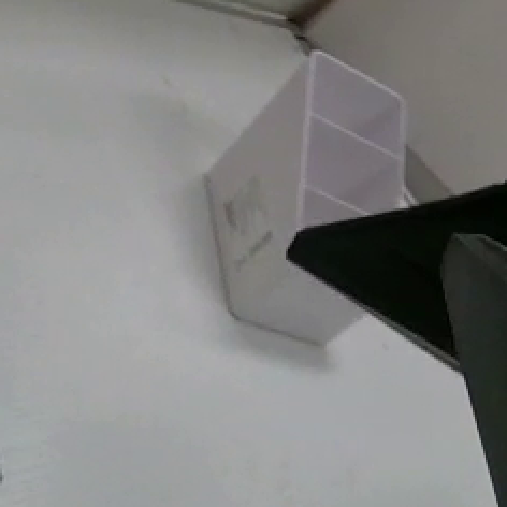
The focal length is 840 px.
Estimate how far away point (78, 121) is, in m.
0.600
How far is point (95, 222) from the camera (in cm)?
54.3
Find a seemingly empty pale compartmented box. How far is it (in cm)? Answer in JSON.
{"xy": [310, 196], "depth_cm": 56.3}
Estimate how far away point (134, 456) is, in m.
0.443
